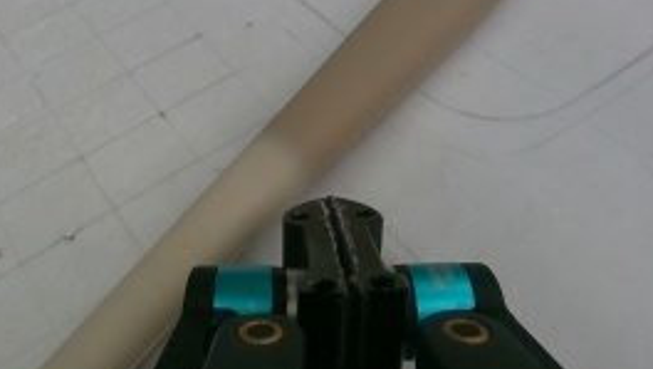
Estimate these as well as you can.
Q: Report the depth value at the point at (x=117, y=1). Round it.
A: Maybe 17 centimetres.
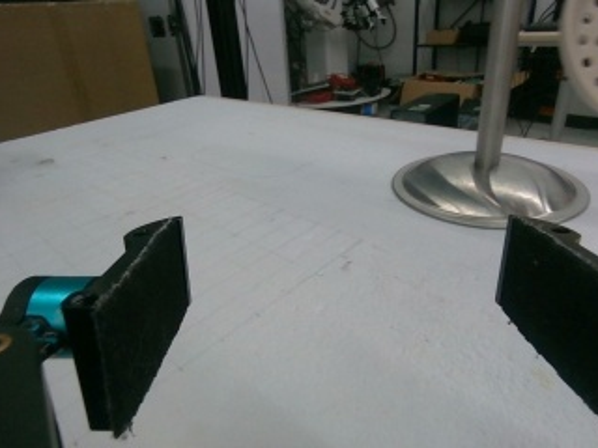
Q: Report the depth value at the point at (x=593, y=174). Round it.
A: Maybe 33 centimetres.
